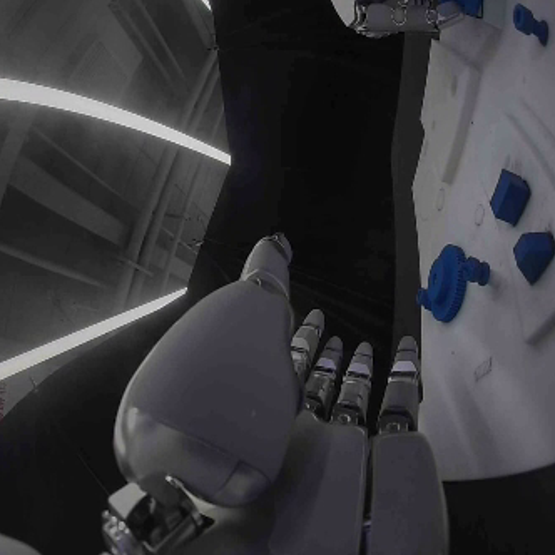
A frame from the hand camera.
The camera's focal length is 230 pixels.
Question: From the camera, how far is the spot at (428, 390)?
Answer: 17.5cm

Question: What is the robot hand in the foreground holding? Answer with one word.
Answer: Nothing

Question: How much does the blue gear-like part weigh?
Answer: I can't tell its weight from a photo.

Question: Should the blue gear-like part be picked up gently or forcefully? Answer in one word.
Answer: Gently

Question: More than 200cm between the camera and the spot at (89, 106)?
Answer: No

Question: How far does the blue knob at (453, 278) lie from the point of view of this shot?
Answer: 15.3cm

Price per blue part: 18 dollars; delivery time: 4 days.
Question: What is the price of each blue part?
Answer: 18 dollars

